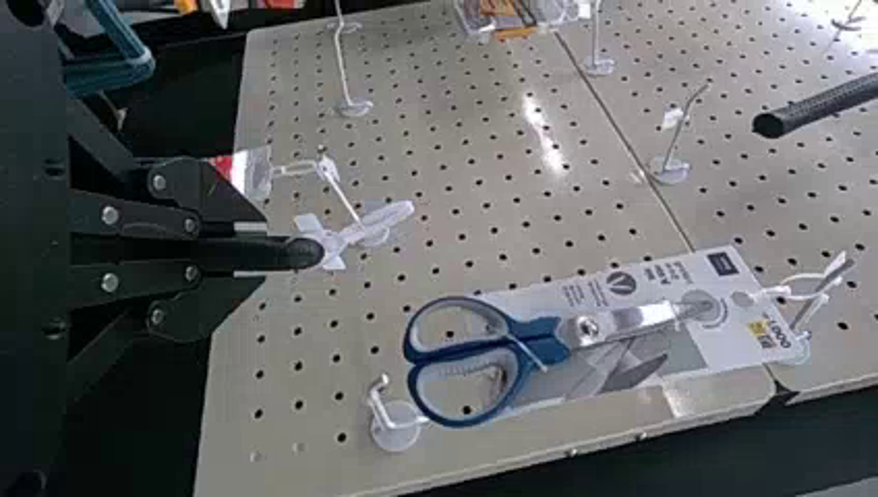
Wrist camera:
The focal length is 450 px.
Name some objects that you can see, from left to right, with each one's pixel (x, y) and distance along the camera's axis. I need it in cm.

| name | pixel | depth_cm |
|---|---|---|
| clear plastic package | [249, 170] | 33.1 |
| white plastic hook | [396, 425] | 30.3 |
| blue handled scissors | [512, 346] | 24.0 |
| white plastic hook | [597, 65] | 51.9 |
| white plastic hook | [665, 168] | 42.2 |
| white plastic hook | [852, 21] | 53.9 |

